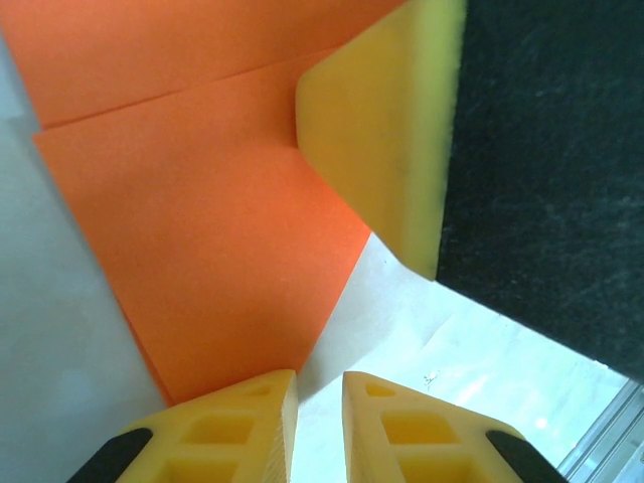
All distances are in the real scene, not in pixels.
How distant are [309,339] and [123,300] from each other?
4.2 centimetres

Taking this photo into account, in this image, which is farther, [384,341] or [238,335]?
[384,341]

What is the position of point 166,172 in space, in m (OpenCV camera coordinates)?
(-0.026, -0.012, 0.068)

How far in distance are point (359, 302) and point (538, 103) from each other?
70mm

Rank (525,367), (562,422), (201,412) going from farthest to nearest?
(562,422) → (525,367) → (201,412)

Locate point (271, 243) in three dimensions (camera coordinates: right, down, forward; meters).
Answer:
(-0.009, 0.000, 0.082)

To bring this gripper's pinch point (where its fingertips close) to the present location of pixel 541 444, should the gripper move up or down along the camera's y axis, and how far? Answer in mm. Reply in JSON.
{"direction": "down", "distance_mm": 59}

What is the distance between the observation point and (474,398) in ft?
0.458

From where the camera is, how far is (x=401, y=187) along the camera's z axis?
4.8cm

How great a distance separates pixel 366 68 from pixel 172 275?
0.159 ft

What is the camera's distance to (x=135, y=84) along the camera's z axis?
0.062 meters

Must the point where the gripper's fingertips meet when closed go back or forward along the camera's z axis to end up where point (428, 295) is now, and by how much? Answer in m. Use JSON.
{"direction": "forward", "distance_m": 0.019}

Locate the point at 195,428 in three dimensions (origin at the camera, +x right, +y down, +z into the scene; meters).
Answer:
(-0.021, 0.032, 0.069)

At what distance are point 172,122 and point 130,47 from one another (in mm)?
12

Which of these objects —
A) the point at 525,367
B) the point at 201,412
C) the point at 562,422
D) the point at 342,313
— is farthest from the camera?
the point at 562,422

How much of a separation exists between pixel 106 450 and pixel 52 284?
27 mm

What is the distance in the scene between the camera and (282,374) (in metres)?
0.086

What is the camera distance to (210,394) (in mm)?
76

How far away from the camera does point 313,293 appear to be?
0.298ft

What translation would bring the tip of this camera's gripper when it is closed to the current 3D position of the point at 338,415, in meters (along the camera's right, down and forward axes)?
(0.005, 0.011, 0.012)

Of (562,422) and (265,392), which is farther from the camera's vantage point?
(562,422)

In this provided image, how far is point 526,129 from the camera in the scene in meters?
0.037

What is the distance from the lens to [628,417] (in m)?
0.244

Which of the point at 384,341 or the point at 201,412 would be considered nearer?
the point at 201,412

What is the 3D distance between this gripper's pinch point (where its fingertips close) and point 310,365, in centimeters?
0.6

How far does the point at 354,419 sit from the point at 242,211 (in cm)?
4.3

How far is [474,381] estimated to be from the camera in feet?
0.449
